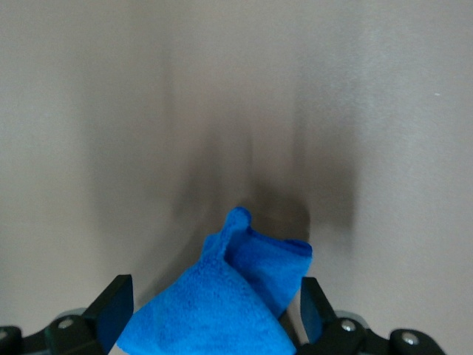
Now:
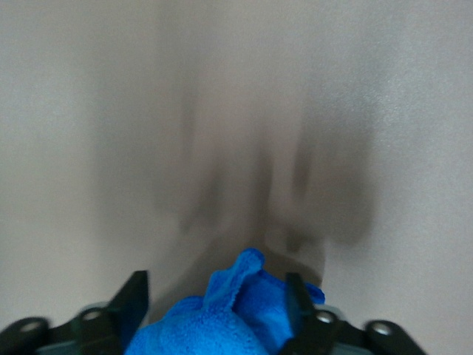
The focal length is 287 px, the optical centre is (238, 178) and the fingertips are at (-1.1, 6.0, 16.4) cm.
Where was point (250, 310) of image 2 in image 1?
[244, 264]
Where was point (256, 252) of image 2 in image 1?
[243, 209]
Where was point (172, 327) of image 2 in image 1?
[174, 287]
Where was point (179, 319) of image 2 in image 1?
[179, 278]
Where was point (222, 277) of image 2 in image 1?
[214, 238]
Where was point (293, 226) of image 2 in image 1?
[278, 192]
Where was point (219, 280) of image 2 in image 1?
[212, 240]
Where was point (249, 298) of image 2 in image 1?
[242, 254]
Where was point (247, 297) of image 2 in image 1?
[240, 253]
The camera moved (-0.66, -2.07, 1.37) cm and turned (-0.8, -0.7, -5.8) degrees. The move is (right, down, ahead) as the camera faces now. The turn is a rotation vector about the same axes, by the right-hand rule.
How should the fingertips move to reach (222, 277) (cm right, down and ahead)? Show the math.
In image 1: (214, 238)
Lens distortion: small
Corrected for the turn = (214, 238) rotated by (0.8, 0.7, 5.8) degrees = (212, 231)
Parallax in y = 231 - 277 = -46 px
Pixels from centre = 231 - 178 = 53 px
Depth = (focal length * move down - pixels from centre * move ahead) / parallax = (287 * (-2.07) - 53 * 1.37) / (-46) = (-594.09 - 72.61) / (-46) = -666.7 / (-46) = 14.5 cm
Right of the camera = (x - centre x) * depth / focal length = (222 - 238) * 14.5 / 287 = -0.8 cm
Down from the camera = (y - centre y) * depth / focal length = (277 - 178) * 14.5 / 287 = 5.0 cm
Offset = (right, down, depth) - fingertips = (-0.8, 5.0, 14.5) - (-1.1, 6.0, 16.4) = (0.3, -1.0, -1.9) cm
Between the fingers? maybe
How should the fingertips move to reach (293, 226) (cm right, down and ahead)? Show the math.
In image 1: (278, 192)
Lens distortion: small
Corrected for the turn = (278, 192) rotated by (0.8, 0.7, 5.8) degrees = (280, 192)
Parallax in y = 192 - 226 = -34 px
Pixels from centre = 192 - 178 = 14 px
Depth = (focal length * move down - pixels from centre * move ahead) / parallax = (287 * (-2.07) - 14 * 1.37) / (-34) = (-594.09 - 19.18) / (-34) = -613.27 / (-34) = 18.0 cm
Right of the camera = (x - centre x) * depth / focal length = (293 - 238) * 18.0 / 287 = 3.4 cm
Down from the camera = (y - centre y) * depth / focal length = (226 - 178) * 18.0 / 287 = 3.0 cm
Offset = (right, down, depth) - fingertips = (3.4, 3.0, 18.0) - (-1.1, 6.0, 16.4) = (4.5, -3.0, 1.6) cm
Between the fingers? no
